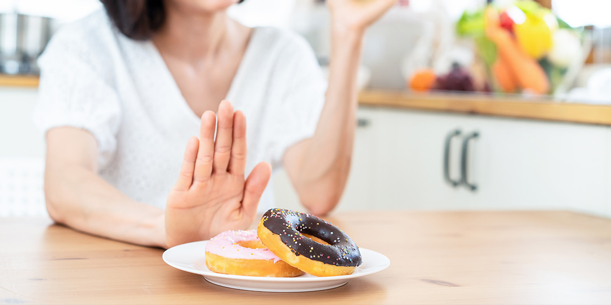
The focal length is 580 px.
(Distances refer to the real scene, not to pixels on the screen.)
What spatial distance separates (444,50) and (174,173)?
151 centimetres

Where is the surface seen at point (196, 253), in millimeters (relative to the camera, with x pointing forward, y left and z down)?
(607, 114, 106)

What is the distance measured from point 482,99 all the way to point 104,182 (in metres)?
0.97

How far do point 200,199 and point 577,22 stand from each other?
1887 millimetres

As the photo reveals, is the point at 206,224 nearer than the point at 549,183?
Yes

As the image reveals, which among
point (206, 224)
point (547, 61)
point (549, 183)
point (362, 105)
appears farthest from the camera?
point (362, 105)

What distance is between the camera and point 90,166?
943mm

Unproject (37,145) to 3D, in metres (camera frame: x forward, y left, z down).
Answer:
(2.16, 0.99, -0.03)

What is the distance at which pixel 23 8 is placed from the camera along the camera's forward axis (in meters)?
2.66

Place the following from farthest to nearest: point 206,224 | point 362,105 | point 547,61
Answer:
1. point 362,105
2. point 547,61
3. point 206,224

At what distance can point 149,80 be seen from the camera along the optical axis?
122 centimetres

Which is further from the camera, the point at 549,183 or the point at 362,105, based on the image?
the point at 362,105

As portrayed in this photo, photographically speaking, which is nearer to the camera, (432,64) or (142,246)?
(142,246)

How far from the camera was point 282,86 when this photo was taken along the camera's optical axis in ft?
4.43

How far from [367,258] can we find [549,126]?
0.81m

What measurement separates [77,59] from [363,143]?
121 cm

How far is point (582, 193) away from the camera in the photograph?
1153mm

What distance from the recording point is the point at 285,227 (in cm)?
52

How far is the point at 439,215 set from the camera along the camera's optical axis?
3.20ft

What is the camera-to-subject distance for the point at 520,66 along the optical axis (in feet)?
5.15

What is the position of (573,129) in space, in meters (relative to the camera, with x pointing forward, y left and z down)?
(1.18, -0.54, -0.05)

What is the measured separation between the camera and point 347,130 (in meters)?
1.11

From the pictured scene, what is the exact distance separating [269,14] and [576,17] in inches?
54.7
